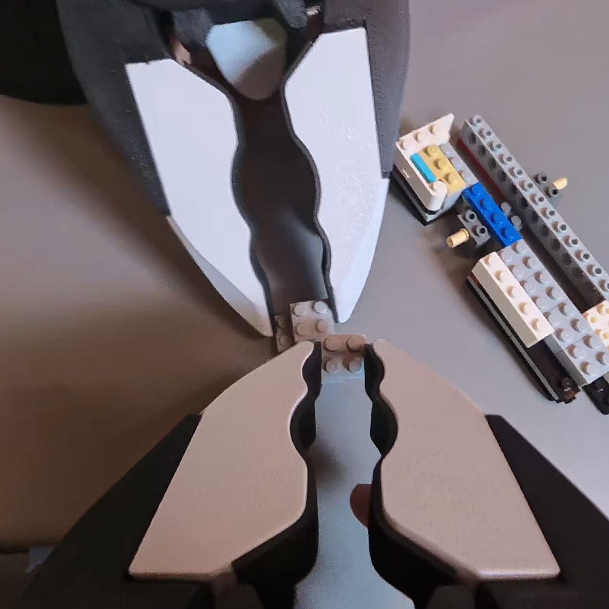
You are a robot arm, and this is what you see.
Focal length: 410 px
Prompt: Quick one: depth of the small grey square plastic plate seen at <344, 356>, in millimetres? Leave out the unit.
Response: 145

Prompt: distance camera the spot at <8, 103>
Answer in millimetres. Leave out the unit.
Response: 239

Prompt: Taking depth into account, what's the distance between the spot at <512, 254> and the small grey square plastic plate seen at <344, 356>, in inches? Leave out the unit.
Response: 3.4

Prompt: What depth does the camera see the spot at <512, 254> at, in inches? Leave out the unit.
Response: 6.7

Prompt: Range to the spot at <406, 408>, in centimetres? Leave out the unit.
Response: 9.2

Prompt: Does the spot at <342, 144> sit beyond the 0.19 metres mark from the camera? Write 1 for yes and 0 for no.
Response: 0

